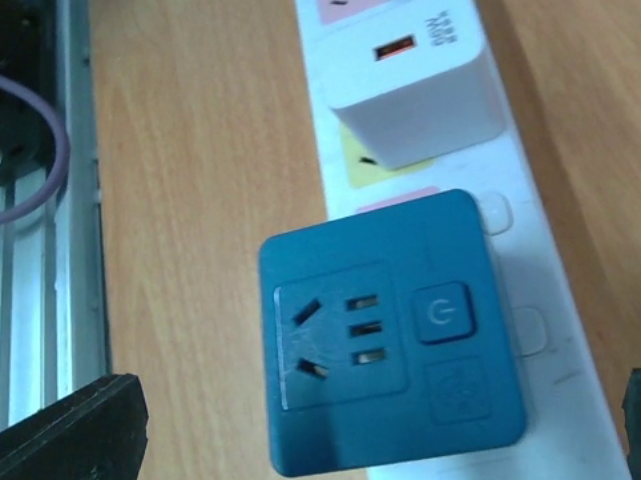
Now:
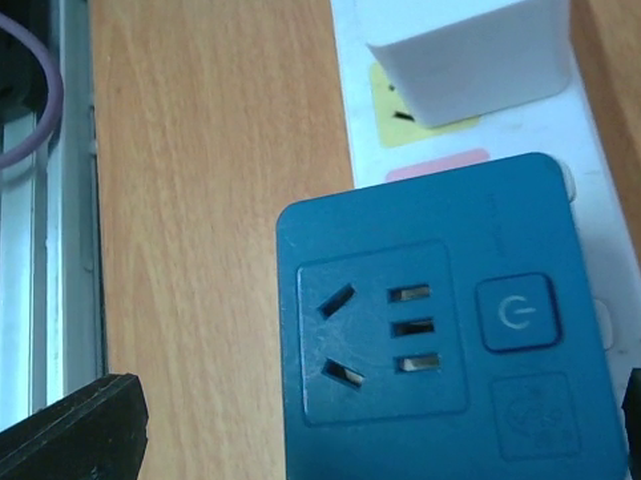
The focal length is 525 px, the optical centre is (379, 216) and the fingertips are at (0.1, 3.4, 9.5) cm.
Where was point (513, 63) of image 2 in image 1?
[451, 115]
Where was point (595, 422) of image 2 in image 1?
[501, 392]
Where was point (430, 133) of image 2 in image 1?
[390, 174]
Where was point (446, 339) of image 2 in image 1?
[390, 336]
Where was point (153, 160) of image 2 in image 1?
[152, 206]
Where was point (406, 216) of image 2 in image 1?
[359, 242]
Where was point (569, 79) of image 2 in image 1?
[504, 125]
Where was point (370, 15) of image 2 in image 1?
[331, 83]
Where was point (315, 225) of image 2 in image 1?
[288, 253]
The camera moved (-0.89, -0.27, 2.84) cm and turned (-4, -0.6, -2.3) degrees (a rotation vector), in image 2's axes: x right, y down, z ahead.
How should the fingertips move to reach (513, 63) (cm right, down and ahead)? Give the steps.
In image 1: (451, 115)
Lens distortion: small
Without the rotation = (451, 115) rotated by (4, 0.6, 2.3) degrees = (463, 79)
Disparity in x = 463 − 513 = -50 px
Pixels from centre = 463 − 379 = 84 px
Depth = (focal length × move right − pixels from centre × move ahead) ÷ disparity = (525 × (-0.89) − 84 × 2.84) ÷ (-50) = (-467.25 − 238.56) ÷ (-50) = -705.81 ÷ (-50) = 14.1 cm
Right of the camera = (x − centre x) × depth ÷ focal length = (513 − 379) × 14.1 ÷ 525 = 3.6 cm
Down from the camera = (y − centre y) × depth ÷ focal length = (63 − 216) × 14.1 ÷ 525 = -4.1 cm
Offset = (right, down, depth) − fingertips = (3.6, -4.1, 14.1) − (0.1, 3.4, 9.5) = (3.5, -7.5, 4.6) cm
Between the fingers? no
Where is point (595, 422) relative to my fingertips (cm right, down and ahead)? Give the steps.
In image 1: (501, 392)
Lens distortion: small
Without the rotation = (501, 392) rotated by (4, 0.6, 2.3) degrees = (498, 357)
Disparity in x = 498 − 595 = -97 px
Pixels from centre = 498 − 379 = 119 px
Depth = (focal length × move right − pixels from centre × move ahead) ÷ disparity = (525 × (-0.89) − 119 × 2.84) ÷ (-97) = (-467.25 − 337.96) ÷ (-97) = -805.21 ÷ (-97) = 8.3 cm
Right of the camera = (x − centre x) × depth ÷ focal length = (595 − 379) × 8.3 ÷ 525 = 3.4 cm
Down from the camera = (y − centre y) × depth ÷ focal length = (422 − 216) × 8.3 ÷ 525 = 3.3 cm
Offset = (right, down, depth) − fingertips = (3.4, 3.3, 8.3) − (0.1, 3.4, 9.5) = (3.3, -0.1, -1.2) cm
Between the fingers? maybe
